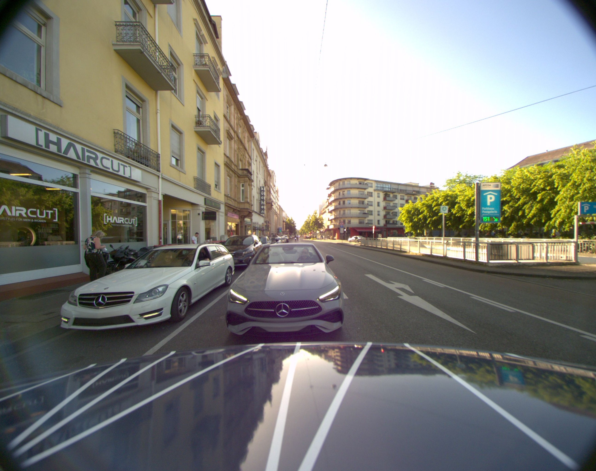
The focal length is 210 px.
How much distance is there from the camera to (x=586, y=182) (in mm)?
13294

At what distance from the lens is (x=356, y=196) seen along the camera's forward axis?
59.8 m

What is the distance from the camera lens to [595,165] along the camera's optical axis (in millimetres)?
12957

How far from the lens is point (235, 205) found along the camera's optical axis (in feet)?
73.2

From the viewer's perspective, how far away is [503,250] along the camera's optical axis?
9.60 m

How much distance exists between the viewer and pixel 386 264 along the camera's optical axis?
1187 cm

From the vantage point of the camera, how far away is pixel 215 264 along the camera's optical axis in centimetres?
595

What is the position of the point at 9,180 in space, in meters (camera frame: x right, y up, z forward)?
(-6.95, 1.38, 5.03)

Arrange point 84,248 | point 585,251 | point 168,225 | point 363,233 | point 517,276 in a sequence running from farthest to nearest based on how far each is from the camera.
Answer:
point 363,233, point 585,251, point 168,225, point 517,276, point 84,248

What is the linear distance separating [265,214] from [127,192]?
1416 inches

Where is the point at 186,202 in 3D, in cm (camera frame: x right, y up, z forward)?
(-680, 215, 1265)

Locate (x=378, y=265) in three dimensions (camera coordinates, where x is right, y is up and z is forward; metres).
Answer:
(4.16, -1.47, 11.00)

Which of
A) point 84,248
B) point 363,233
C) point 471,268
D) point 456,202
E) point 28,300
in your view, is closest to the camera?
point 28,300

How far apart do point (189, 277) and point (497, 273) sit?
37.0 ft

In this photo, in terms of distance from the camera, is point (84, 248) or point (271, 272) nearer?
point (271, 272)

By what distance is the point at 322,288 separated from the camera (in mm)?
3284

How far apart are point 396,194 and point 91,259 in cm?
7470

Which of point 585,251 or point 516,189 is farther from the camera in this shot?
point 516,189

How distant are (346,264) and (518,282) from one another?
6.73 meters

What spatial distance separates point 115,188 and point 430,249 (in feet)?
54.8

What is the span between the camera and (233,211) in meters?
21.8

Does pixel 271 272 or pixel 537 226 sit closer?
pixel 271 272

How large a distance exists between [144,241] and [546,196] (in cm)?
2751
